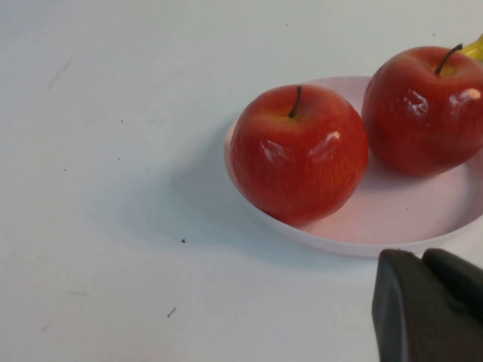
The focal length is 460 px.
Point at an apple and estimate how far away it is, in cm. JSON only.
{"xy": [299, 146], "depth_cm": 23.7}
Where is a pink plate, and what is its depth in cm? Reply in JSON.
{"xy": [395, 210], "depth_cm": 29.1}
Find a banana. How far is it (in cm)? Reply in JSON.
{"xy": [473, 49], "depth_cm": 40.9}
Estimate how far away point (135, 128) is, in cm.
38.4
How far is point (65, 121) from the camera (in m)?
0.401
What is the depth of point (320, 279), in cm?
26.0
